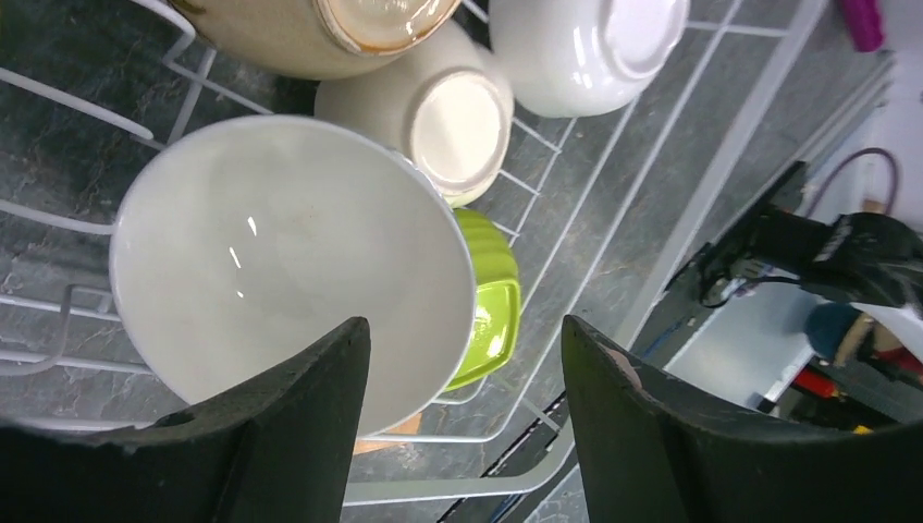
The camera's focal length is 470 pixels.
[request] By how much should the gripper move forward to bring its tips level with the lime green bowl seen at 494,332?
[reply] 52 mm
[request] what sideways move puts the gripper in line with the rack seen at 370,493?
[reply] 37 mm left
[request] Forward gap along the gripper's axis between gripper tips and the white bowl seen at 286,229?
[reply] 41 mm
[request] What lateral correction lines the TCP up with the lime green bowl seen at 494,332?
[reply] 16 mm right
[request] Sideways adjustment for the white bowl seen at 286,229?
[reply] 66 mm left
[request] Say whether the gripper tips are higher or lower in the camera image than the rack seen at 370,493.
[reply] higher
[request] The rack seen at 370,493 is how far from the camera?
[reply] 184 mm
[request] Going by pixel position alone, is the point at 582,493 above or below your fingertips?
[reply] below
